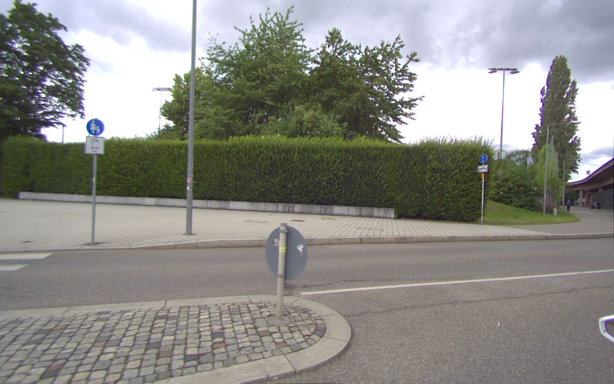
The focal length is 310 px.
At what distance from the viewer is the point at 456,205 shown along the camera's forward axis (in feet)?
51.5

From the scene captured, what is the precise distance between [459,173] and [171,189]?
16.2 metres

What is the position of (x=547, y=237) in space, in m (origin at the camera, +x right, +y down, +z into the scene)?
(9.01, 1.58, 11.89)

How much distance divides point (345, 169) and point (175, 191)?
10419mm

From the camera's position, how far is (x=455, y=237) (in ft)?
34.7

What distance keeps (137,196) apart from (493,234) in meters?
19.1

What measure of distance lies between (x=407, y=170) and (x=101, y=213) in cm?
1403

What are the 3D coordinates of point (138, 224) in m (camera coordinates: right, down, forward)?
(-5.61, 0.95, 10.35)

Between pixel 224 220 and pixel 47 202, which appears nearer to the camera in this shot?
pixel 224 220

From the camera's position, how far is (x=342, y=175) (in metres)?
16.7

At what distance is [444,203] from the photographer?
622 inches

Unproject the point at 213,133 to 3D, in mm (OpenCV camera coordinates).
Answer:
(-6554, -3984, 21516)

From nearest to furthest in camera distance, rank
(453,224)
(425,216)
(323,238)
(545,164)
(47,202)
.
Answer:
(323,238)
(453,224)
(425,216)
(47,202)
(545,164)

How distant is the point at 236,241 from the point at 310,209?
8.83 meters

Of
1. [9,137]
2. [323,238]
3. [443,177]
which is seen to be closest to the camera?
[323,238]

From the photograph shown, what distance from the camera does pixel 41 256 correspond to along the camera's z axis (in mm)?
6359

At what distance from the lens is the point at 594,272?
20.5 feet

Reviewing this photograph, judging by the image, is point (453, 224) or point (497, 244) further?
point (453, 224)

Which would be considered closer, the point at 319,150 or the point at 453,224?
the point at 453,224

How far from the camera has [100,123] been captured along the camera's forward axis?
778cm

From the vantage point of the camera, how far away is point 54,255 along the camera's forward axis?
258 inches

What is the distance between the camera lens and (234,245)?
816 centimetres

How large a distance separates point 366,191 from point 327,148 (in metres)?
3.01
